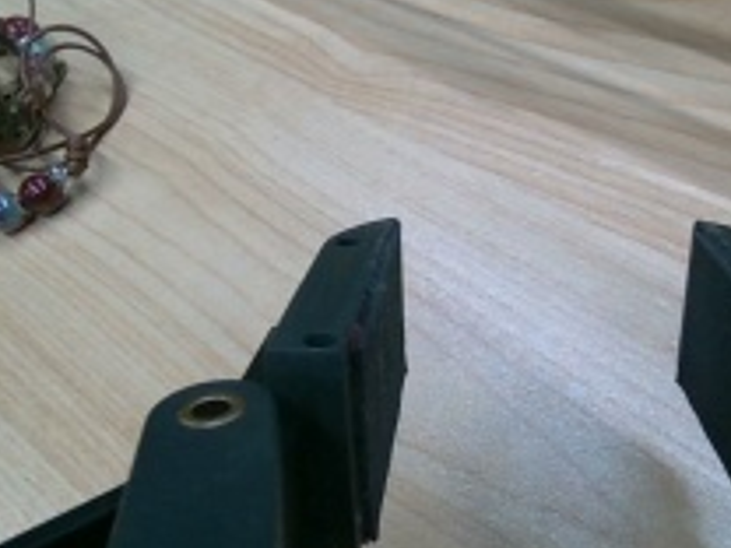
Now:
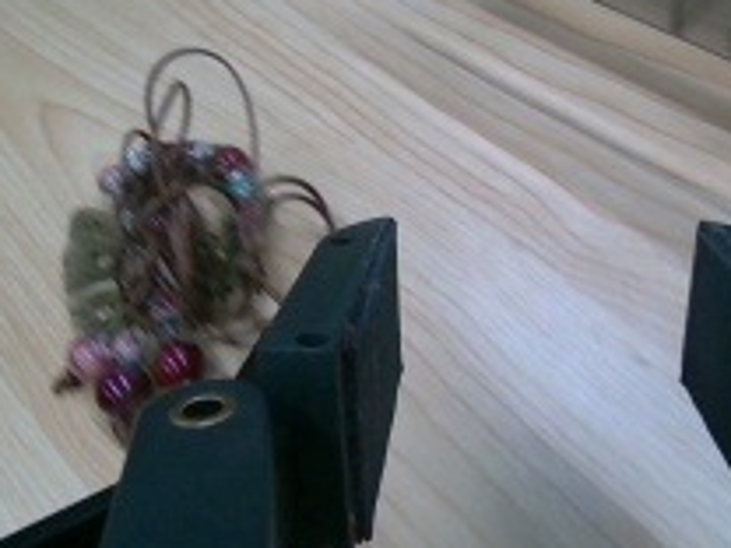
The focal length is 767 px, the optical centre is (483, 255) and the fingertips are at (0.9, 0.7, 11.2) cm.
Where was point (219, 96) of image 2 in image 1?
out of view
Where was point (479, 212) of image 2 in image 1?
[256, 56]
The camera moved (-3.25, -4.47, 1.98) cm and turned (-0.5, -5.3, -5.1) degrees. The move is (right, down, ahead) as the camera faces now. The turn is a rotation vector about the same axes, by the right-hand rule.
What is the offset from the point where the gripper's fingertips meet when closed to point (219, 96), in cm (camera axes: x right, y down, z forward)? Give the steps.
Same point in image 1: out of view, so can't triangulate
Estimated depth: about 20.3 cm
Right of the camera = (x - centre x) * depth / focal length = (219 - 483) * 20.3 / 767 = -7.0 cm
Down from the camera = (y - centre y) * depth / focal length = (96 - 255) * 20.3 / 767 = -4.2 cm
From the fingertips = (right, down, depth) - fingertips = (-7.0, -4.2, 20.3) - (0.9, 0.7, 11.2) = (-7.9, -4.9, 9.1) cm
Between the fingers? no
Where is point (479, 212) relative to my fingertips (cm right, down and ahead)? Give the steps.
Same point in image 1: (256, 56)
Lens distortion: small
With the camera's turn undone = (256, 56) rotated by (0.5, 5.3, 5.1) degrees = (349, 37)
Disparity in y = 37 - 212 = -175 px
Pixels from centre = 37 - 255 = -218 px
Depth = (focal length * move down - pixels from centre * move ahead) / disparity = (767 * (-4.47) - (-218) * 1.98) / (-175) = (-3428.49 - (-431.64)) / (-175) = -2996.85 / (-175) = 17.1 cm
Right of the camera = (x - centre x) * depth / focal length = (479 - 483) * 17.1 / 767 = -0.1 cm
Down from the camera = (y - centre y) * depth / focal length = (212 - 255) * 17.1 / 767 = -1.0 cm
From the fingertips = (right, down, depth) - fingertips = (-0.1, -1.0, 17.1) - (0.9, 0.7, 11.2) = (-1.0, -1.7, 5.9) cm
Between the fingers? no
